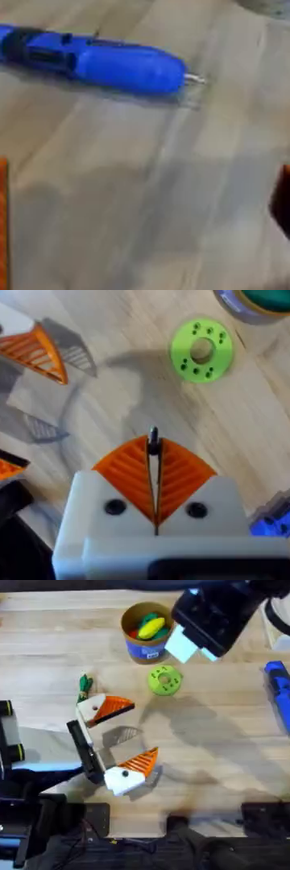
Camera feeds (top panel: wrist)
* **depth to the point at (x=224, y=38):** 0.750 m
* **nearer the camera, the point at (x=32, y=282) or the point at (x=98, y=173):** The point at (x=32, y=282)
* **camera range to the point at (x=267, y=289):** 0.411 m
* **the point at (x=160, y=134) distance from lens:** 0.545 m
* **depth to the point at (x=35, y=285):** 0.369 m
* **the point at (x=201, y=271) camera range:** 0.412 m
